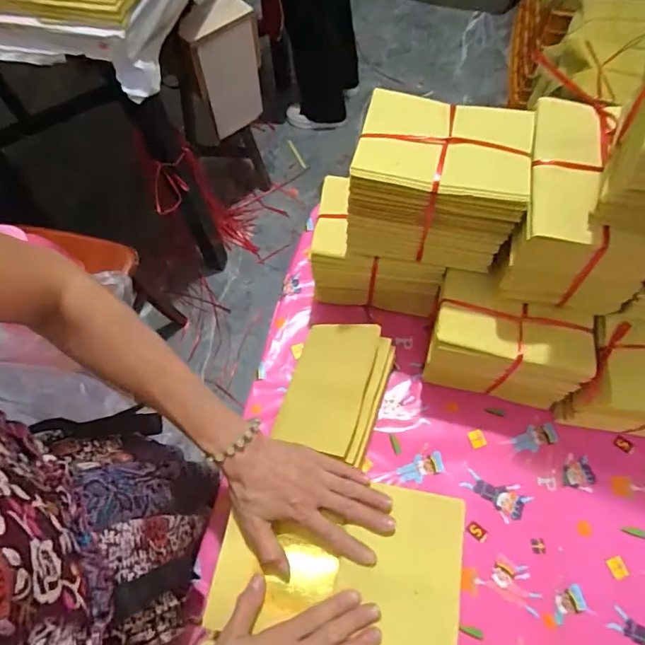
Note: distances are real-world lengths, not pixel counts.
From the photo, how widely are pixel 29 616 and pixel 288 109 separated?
182.5cm

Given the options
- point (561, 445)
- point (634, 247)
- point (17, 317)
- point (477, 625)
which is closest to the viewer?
point (17, 317)

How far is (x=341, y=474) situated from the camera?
1.579 feet

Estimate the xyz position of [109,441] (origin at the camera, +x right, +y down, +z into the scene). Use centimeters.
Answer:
(-22.2, 12.4, 48.8)

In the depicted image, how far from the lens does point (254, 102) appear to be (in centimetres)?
138.5

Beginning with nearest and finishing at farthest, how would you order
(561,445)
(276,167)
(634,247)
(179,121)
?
(634,247) → (561,445) → (179,121) → (276,167)

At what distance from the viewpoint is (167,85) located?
1.31 meters

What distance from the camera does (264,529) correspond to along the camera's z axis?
0.44 metres

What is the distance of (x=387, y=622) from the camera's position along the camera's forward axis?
1.431 ft

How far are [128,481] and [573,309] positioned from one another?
0.49 metres

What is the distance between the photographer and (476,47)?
193.5cm

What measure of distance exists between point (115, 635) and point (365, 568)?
0.22 metres

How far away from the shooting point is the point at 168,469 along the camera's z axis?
52.3cm

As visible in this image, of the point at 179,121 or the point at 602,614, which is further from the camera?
the point at 179,121

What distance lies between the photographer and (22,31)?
0.87 metres

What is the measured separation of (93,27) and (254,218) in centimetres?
86.2

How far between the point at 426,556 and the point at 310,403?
215mm

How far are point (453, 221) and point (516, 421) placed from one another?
0.954ft

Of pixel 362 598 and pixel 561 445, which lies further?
pixel 561 445

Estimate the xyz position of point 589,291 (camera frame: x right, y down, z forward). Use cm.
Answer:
(27.2, -3.2, 47.8)

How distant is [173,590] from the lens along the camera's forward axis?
1.425 feet

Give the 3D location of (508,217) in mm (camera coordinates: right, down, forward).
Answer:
(174, -98, 438)

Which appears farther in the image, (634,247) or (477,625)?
(477,625)
